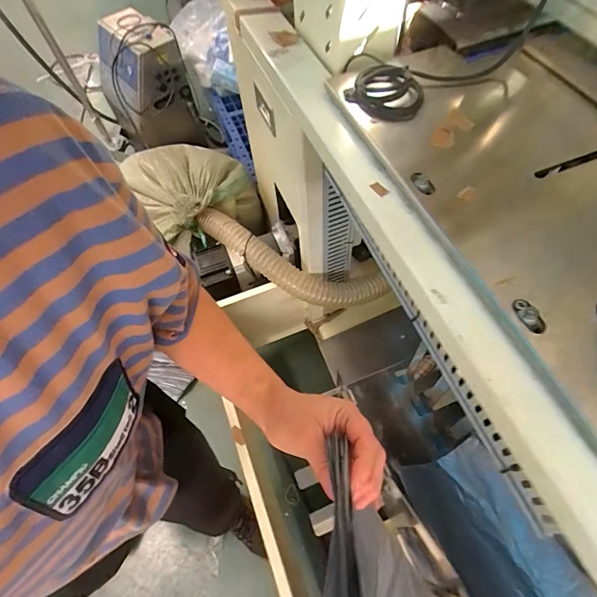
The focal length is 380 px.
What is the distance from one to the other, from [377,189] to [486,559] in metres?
0.54

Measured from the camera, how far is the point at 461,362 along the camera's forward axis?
0.39 metres

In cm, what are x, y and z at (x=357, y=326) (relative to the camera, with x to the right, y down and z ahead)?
(18.6, 9.0, 120.0)

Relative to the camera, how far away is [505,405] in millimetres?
347

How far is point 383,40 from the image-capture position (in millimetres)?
495

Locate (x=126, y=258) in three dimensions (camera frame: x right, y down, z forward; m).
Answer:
(-0.106, -0.025, 0.236)

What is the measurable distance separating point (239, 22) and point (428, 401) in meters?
0.81

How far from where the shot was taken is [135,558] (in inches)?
41.66

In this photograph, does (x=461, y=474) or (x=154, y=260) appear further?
(x=461, y=474)

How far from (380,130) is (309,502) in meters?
0.99

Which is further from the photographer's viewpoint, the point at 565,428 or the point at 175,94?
the point at 175,94

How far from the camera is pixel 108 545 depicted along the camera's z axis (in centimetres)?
42.1

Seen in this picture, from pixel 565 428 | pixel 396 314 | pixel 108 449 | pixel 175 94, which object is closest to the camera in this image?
pixel 108 449

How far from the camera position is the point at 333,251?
35.65 inches

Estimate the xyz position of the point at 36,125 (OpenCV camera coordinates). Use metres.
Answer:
(-0.125, -0.082, 0.181)

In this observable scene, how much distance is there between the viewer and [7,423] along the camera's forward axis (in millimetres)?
206

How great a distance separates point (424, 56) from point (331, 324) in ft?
2.54

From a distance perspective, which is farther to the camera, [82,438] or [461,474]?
[461,474]

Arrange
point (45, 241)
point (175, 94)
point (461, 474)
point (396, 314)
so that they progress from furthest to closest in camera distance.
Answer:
point (175, 94)
point (396, 314)
point (461, 474)
point (45, 241)

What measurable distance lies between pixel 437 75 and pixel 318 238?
1.324ft

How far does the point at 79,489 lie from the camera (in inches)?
10.31

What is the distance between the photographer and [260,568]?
1026mm

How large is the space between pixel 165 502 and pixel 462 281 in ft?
1.36
